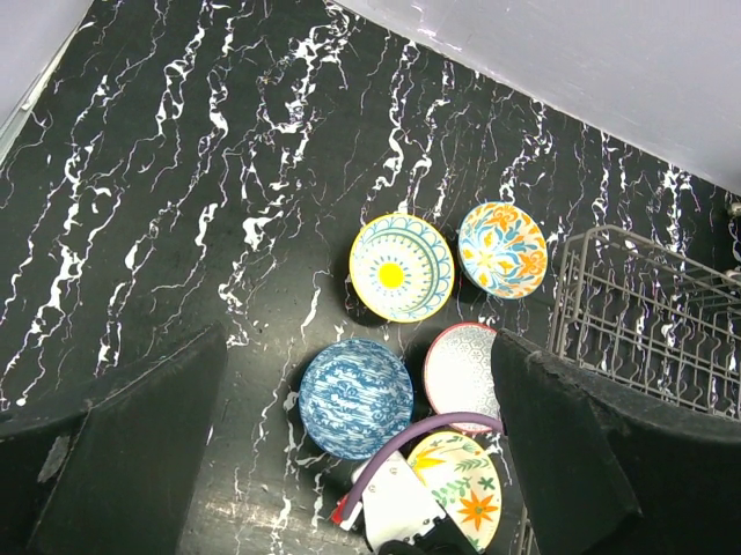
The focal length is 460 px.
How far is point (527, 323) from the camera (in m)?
0.593
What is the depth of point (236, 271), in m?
0.500
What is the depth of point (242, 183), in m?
0.523
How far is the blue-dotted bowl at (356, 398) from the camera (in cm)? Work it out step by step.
Actual span ≈ 11.7 cm
Opposite edges: (309, 435), (398, 360)
Apparent span = √((398 − 309)² + (435 − 360)²) = 116 px
Distance from the camera = focal length × actual span / apparent span = 460 × 11.7 / 116 = 46.4 cm
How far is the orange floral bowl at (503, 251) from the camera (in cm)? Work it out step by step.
Actual span ≈ 10.7 cm
Opposite edges: (459, 250), (545, 250)
Apparent span = 545 − 459 = 86 px
Distance from the camera = focal length × actual span / apparent span = 460 × 10.7 / 86 = 57.2 cm
